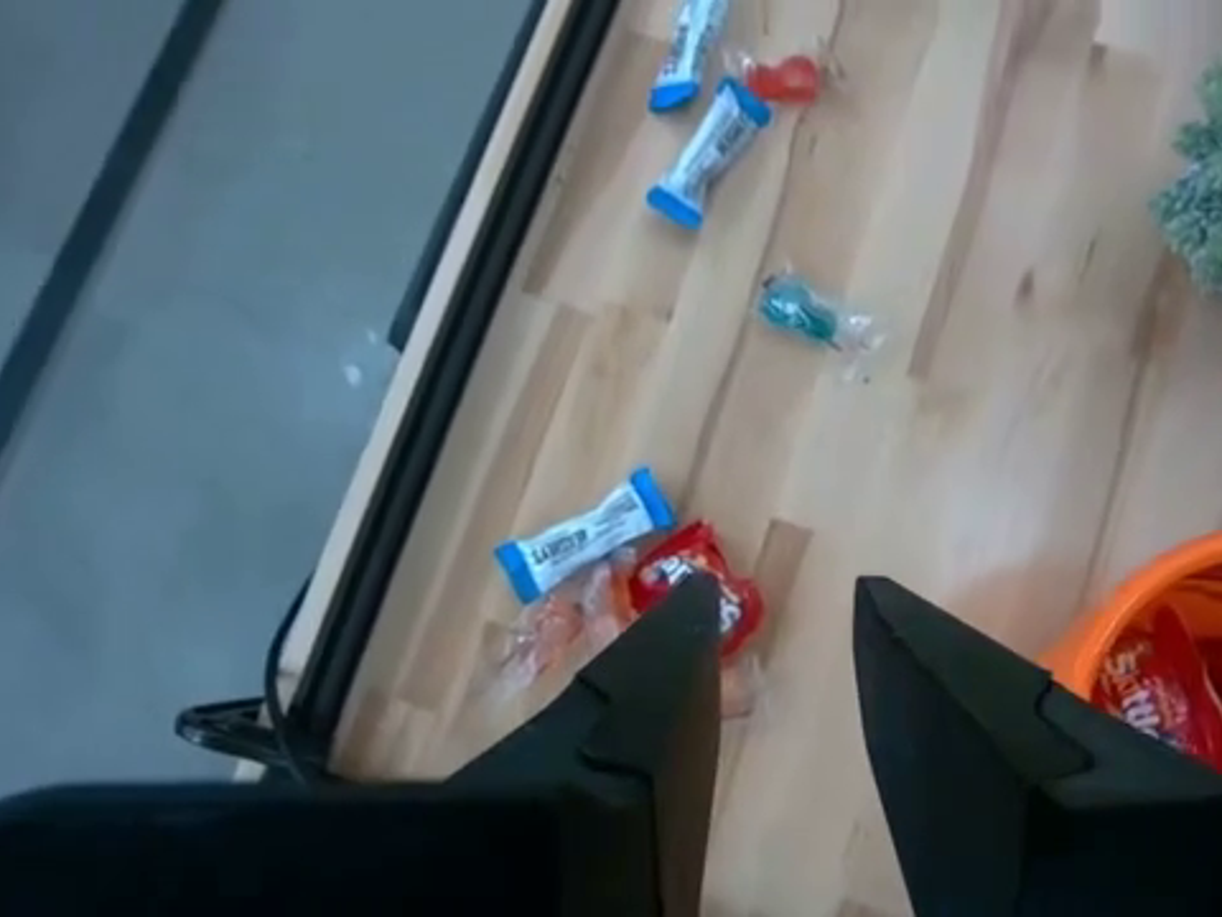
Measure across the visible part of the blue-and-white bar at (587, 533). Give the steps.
Real span ≈ 9.2 cm
Endpoints: (508, 578), (663, 491)
Span in the image = √((663 − 508)² + (578 − 491)²) = 178 px
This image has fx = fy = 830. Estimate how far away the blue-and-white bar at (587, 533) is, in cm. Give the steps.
Distance = focal length × real span / span in the image = 830 × 9.2 / 178 = 42.9 cm
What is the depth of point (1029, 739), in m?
0.07
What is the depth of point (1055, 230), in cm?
45.3
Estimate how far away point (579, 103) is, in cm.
48.3
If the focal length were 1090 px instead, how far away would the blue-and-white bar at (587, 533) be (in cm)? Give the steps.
Distance = focal length × real span / span in the image = 1090 × 9.2 / 178 = 56.3 cm
